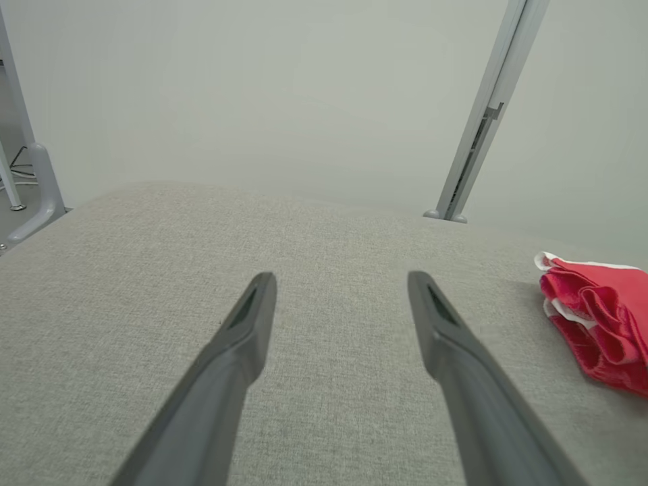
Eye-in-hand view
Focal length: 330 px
The depth of the spot at pixel (628, 443) is 19.3 centimetres.
The depth of the spot at pixel (557, 187) is 75.3 centimetres.
The depth of the spot at pixel (316, 406) is 19.9 centimetres.
The depth of the spot at pixel (383, 391) is 21.0 centimetres.
